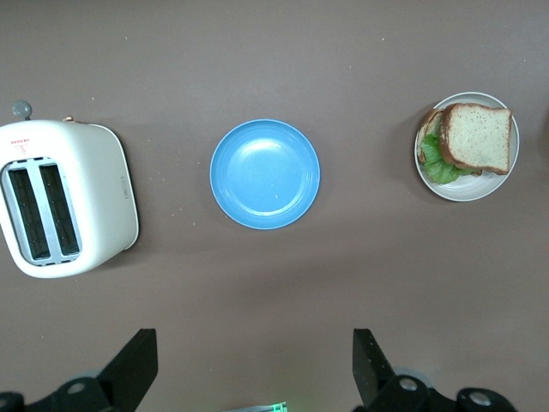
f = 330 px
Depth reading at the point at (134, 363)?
~127mm
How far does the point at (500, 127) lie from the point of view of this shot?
~555mm
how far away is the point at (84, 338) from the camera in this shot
~664mm
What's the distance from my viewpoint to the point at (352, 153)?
~625mm
